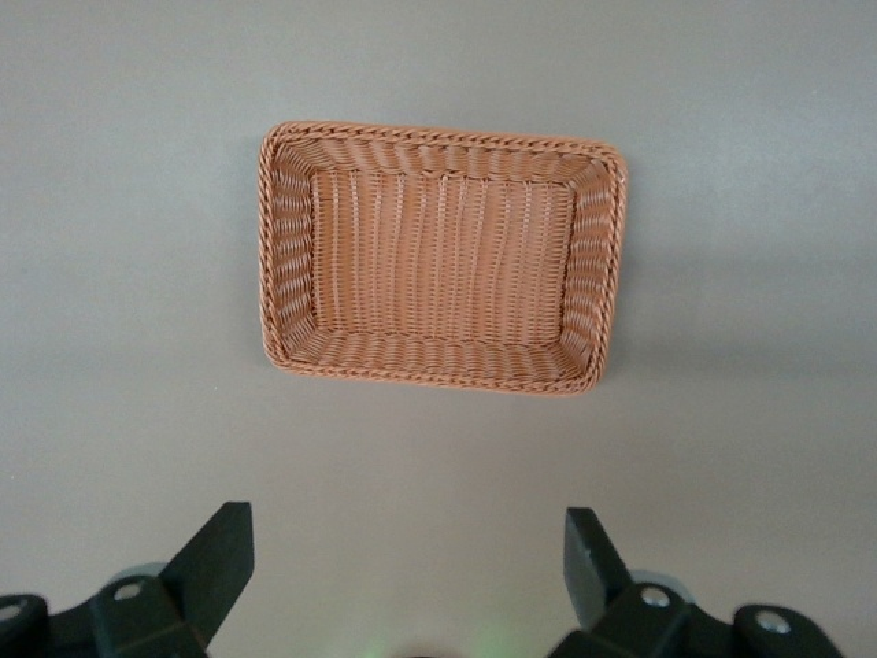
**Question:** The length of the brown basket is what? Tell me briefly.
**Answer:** Lengthwise, the brown basket comes in at around 34.2 cm.

